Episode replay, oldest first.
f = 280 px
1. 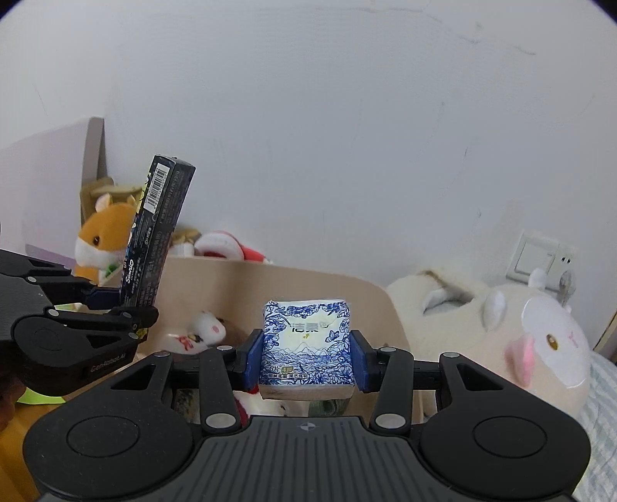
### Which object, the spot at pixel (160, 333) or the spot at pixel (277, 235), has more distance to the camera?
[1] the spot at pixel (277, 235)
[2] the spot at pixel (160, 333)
1

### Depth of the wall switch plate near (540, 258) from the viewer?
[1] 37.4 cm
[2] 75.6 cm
1

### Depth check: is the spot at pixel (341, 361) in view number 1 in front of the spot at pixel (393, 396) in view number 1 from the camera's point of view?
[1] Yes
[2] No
2

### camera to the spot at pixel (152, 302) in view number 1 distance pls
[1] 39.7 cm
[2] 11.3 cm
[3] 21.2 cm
3

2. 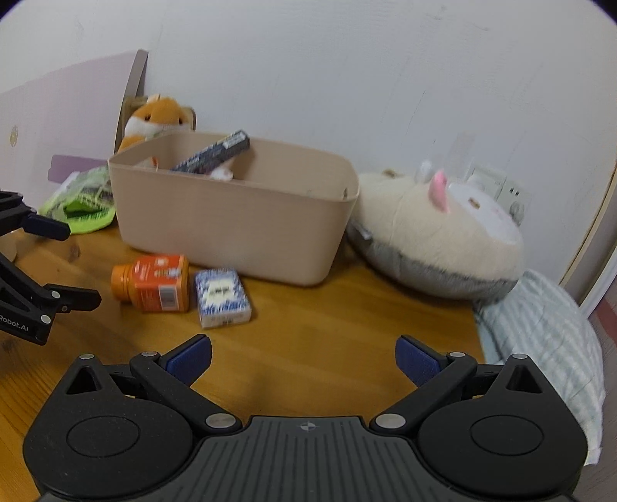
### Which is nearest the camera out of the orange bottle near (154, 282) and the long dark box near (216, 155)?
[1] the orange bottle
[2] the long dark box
1

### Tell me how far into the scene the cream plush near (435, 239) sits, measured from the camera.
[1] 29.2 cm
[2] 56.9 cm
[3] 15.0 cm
1

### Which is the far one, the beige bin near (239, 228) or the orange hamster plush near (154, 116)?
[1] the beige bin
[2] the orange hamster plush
2

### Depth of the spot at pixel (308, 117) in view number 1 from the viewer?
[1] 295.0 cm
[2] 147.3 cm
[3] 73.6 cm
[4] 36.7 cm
4

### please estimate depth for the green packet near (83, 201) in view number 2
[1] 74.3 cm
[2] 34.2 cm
2

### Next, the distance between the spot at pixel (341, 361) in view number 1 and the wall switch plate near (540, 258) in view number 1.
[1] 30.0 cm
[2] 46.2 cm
2

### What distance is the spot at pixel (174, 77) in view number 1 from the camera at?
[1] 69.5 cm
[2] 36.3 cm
2

